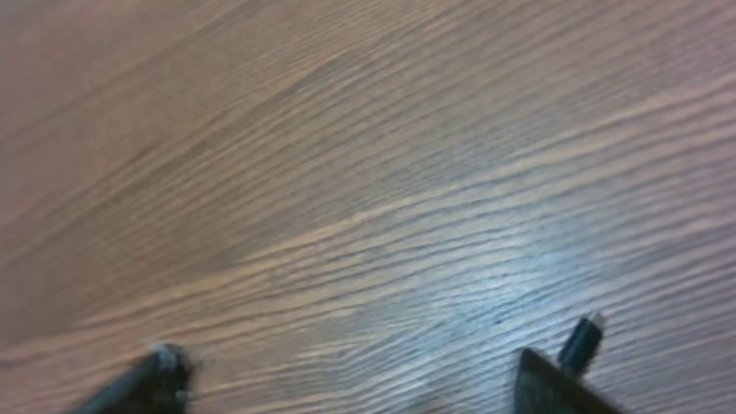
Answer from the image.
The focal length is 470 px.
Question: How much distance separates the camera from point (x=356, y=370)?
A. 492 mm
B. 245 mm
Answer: B

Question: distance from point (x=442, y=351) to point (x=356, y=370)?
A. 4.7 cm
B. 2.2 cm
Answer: A

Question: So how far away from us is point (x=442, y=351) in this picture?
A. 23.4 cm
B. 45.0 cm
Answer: A

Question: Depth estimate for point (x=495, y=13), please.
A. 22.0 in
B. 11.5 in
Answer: B

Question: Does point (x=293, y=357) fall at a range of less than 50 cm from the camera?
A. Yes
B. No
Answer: A

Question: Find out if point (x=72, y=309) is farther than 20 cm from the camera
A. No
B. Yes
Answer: B

